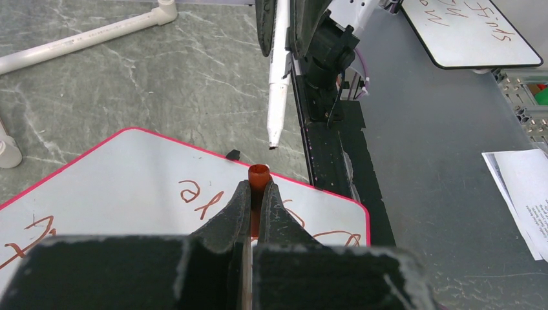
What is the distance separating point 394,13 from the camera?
0.738 m

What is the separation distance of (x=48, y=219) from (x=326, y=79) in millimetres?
478

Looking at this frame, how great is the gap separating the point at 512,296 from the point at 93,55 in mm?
864

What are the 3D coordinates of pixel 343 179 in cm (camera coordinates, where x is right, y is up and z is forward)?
(12.6, -4.1, 50.0)

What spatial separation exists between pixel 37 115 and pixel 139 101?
167 millimetres

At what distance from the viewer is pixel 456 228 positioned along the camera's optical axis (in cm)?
48.9

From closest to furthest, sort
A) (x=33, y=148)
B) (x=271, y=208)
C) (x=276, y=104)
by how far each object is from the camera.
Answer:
(x=271, y=208) → (x=276, y=104) → (x=33, y=148)

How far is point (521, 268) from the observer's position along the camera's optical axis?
0.472 metres

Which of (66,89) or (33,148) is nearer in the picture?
(33,148)

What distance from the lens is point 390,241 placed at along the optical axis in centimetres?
45.9

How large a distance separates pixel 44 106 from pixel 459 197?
76.9 cm

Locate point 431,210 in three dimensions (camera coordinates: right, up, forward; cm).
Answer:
(28.4, -9.6, 49.7)

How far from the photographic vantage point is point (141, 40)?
0.582 metres

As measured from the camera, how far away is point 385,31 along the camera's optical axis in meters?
0.701

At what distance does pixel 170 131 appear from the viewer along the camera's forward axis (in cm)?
49.9

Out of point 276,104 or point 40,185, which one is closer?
point 276,104

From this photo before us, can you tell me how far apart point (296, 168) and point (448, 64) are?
0.452m

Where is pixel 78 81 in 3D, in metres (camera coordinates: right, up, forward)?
(-0.365, 0.141, 0.518)

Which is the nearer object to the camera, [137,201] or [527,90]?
[137,201]

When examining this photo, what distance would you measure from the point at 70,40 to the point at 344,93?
54.4 cm

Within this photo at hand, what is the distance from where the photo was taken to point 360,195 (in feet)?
1.605

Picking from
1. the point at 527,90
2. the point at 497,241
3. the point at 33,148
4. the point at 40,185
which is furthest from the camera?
the point at 527,90

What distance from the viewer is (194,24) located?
621 millimetres
